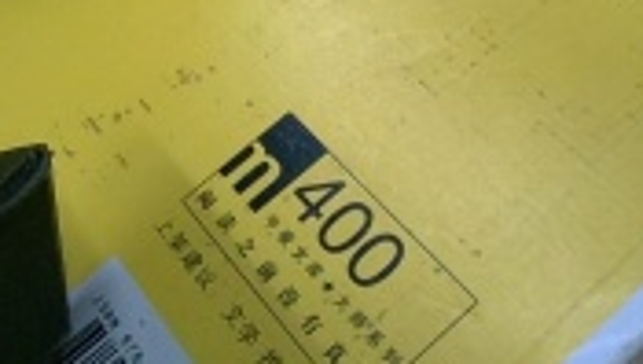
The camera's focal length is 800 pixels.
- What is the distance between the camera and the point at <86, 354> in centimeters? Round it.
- 11cm
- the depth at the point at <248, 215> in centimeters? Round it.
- 12cm
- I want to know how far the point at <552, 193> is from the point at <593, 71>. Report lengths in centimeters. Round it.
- 2cm
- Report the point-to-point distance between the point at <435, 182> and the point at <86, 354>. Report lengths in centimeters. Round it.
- 5cm
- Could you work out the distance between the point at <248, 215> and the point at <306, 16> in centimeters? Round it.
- 4cm
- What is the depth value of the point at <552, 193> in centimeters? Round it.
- 11cm
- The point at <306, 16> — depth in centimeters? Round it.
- 13cm
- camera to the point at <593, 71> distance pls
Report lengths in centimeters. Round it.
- 12cm
